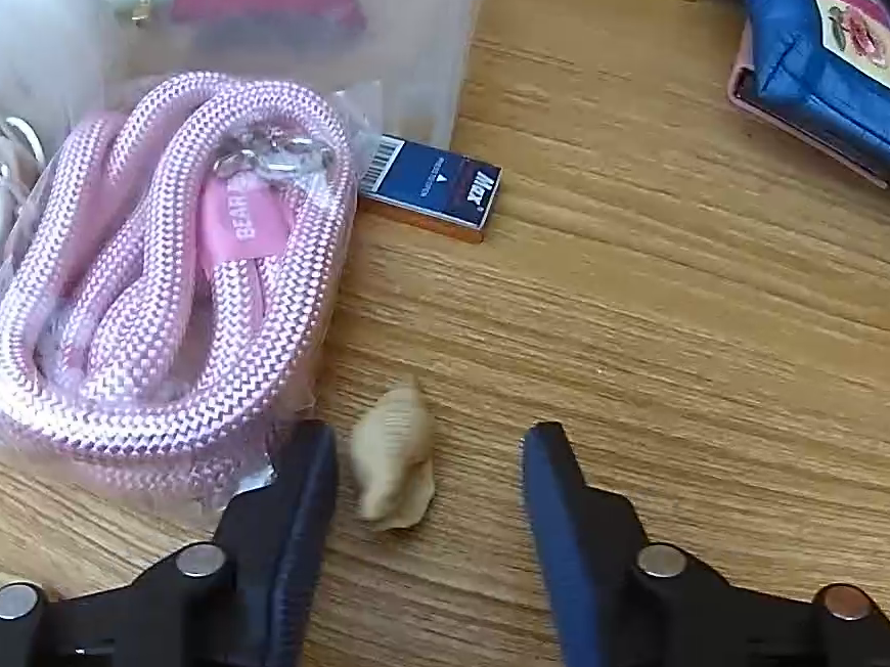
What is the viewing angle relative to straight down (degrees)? 35°
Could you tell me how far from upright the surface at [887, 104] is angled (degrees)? 57°
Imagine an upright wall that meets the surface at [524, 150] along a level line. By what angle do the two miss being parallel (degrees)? 90°
